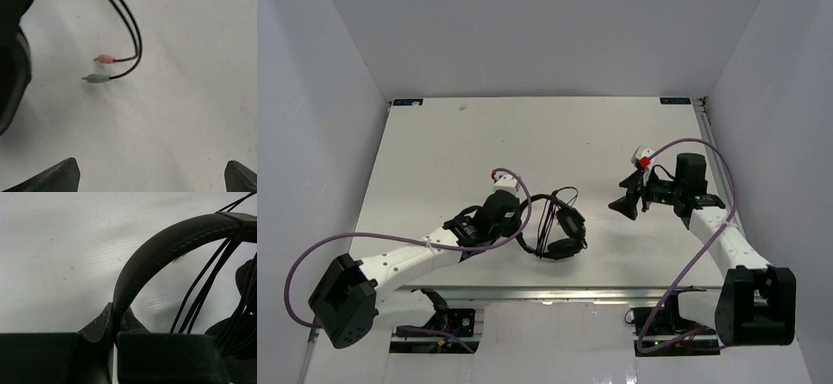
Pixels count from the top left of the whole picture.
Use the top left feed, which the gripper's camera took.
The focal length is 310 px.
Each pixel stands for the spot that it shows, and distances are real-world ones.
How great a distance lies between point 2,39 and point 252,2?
0.259m

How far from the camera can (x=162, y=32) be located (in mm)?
339

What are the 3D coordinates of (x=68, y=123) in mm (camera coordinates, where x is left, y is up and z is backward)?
(58, -28, -316)

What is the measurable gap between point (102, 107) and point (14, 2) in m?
0.141

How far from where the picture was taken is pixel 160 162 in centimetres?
28.1

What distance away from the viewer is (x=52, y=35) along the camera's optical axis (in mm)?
365

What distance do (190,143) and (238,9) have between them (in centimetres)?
15.7

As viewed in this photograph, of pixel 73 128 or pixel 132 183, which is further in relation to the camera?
pixel 73 128

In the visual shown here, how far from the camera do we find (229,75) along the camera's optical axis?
304mm

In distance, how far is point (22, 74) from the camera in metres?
0.202

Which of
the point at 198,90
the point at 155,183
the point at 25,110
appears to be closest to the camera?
the point at 155,183

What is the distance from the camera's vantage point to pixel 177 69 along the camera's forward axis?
1.042ft

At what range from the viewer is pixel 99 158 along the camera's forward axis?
0.965 ft

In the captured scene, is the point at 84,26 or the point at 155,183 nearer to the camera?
the point at 155,183

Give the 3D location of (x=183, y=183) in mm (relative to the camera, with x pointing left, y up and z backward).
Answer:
(-49, -78, -269)

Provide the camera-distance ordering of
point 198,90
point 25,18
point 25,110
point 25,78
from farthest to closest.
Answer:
point 25,18 → point 25,110 → point 198,90 → point 25,78

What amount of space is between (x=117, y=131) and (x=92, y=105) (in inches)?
1.51

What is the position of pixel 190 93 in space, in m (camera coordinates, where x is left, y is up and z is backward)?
(-0.061, 0.002, -0.304)

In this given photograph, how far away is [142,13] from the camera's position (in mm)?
355

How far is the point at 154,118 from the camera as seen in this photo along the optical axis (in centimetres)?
30.0

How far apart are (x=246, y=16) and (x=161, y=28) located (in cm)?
9.1

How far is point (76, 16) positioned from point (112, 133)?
149 millimetres

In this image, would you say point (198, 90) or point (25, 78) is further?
point (198, 90)
